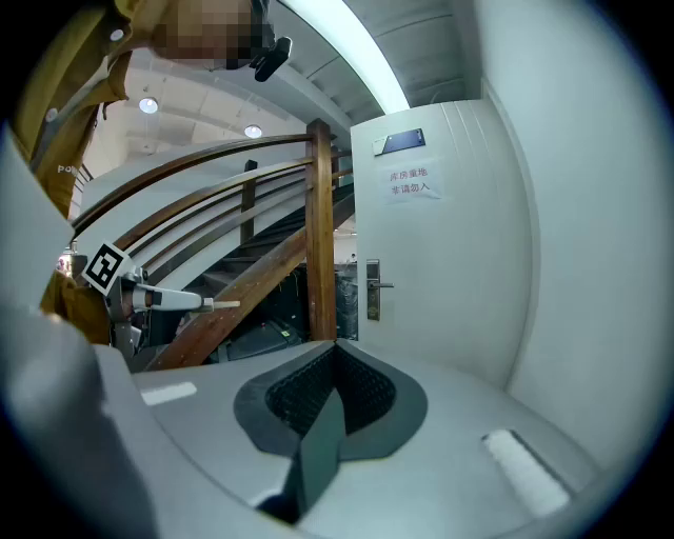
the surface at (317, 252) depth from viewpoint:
43 inches
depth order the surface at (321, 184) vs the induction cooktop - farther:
Not found
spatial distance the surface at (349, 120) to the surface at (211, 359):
81 inches
